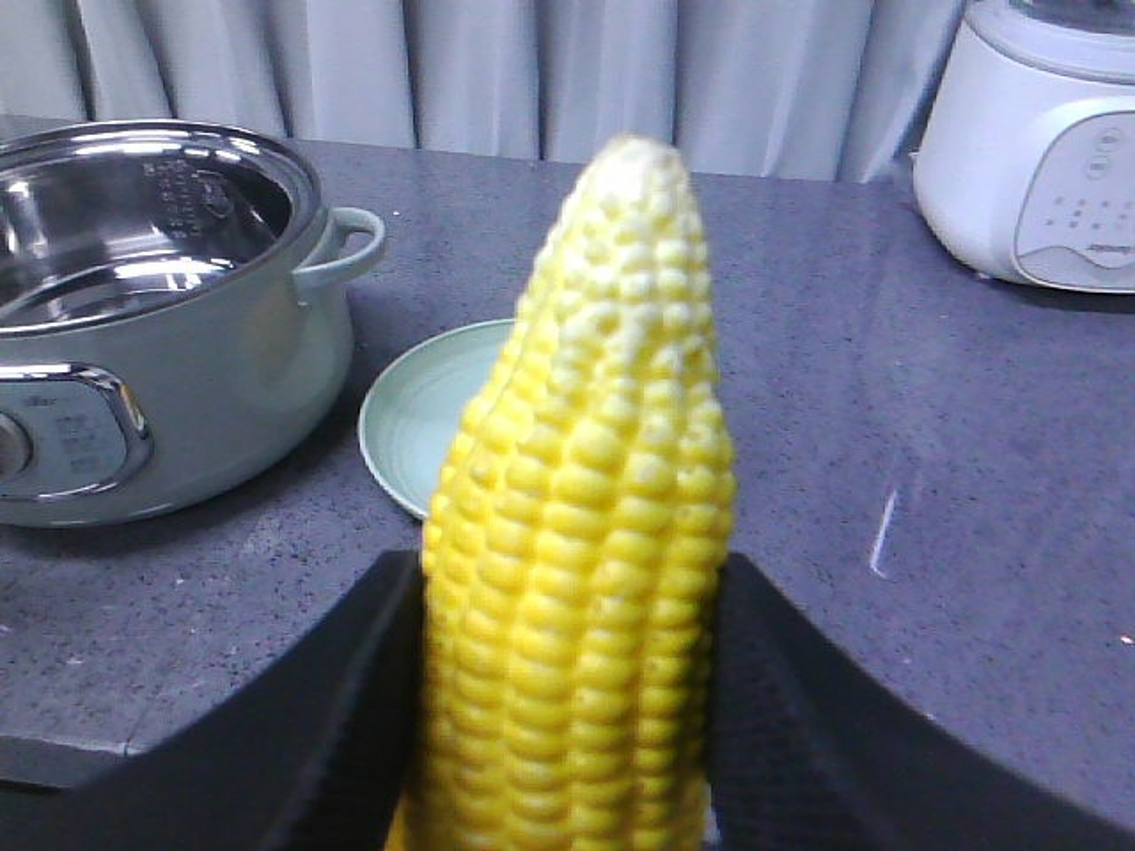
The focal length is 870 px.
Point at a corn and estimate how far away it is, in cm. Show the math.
Pixel: (580, 522)
Edges: (441, 485), (731, 513)
Span in the image = √((731 - 441)² + (513 - 485)²) = 291 px
True span ≈ 3.6 cm
Distance from the camera = focal length × true span / span in the image = 870 × 3.6 / 291 = 10.8 cm
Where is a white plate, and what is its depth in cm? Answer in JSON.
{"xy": [415, 403], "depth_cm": 53.8}
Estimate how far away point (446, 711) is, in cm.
10.5
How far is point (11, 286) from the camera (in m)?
0.528
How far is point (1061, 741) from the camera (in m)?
0.371
